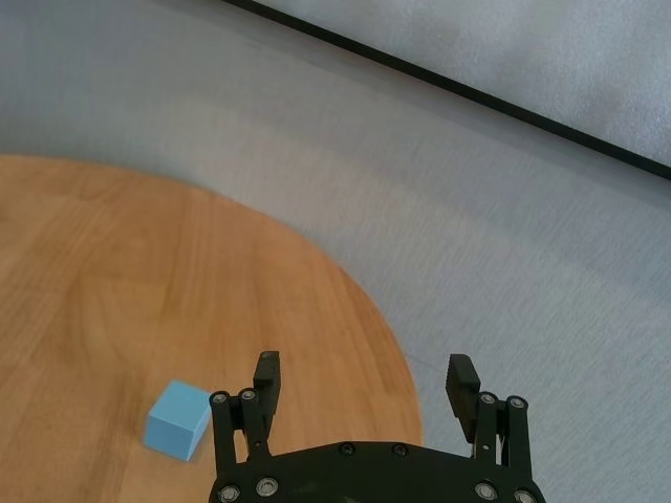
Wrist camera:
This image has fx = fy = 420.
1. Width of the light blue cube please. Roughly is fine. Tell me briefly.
It measures about 33 mm.
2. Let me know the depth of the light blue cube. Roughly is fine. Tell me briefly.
Roughly 244 mm.
